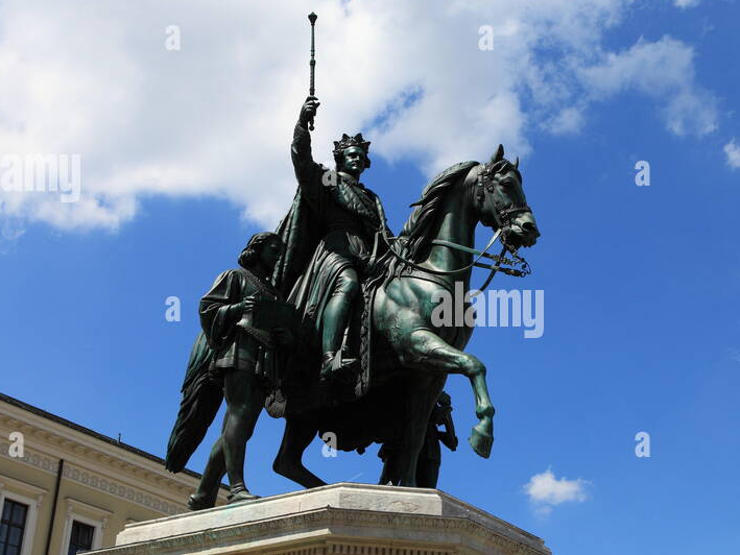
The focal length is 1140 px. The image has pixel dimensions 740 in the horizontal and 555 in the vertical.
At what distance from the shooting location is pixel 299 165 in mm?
10850

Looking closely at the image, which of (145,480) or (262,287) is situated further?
(145,480)

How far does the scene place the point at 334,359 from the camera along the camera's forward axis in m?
9.90

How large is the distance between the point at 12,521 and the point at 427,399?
3853cm

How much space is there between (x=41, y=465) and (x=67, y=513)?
2.18 metres

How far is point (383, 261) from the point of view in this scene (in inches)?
414

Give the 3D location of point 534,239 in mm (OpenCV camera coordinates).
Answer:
(1461, -342, 10070)

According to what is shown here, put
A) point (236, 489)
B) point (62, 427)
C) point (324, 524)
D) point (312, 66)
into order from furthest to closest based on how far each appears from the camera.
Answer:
point (62, 427), point (312, 66), point (236, 489), point (324, 524)

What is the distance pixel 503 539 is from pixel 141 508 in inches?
1694

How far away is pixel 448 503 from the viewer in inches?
331

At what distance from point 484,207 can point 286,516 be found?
11.6 feet

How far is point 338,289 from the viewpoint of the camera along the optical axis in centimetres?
1033

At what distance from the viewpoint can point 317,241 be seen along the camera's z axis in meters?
11.2

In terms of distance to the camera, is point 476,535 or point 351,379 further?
point 351,379

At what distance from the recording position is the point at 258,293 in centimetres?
1037

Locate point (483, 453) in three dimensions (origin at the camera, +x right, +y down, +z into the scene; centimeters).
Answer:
(89, 137, 882)

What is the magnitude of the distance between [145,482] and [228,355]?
136 ft

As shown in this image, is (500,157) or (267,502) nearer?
(267,502)

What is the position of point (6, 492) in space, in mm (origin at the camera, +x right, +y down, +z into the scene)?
(-13809, 8267, 44743)

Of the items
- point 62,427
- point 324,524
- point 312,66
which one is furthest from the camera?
point 62,427

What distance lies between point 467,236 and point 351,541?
345cm

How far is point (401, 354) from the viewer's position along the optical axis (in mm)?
9737

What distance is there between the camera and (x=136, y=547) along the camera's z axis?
939 cm
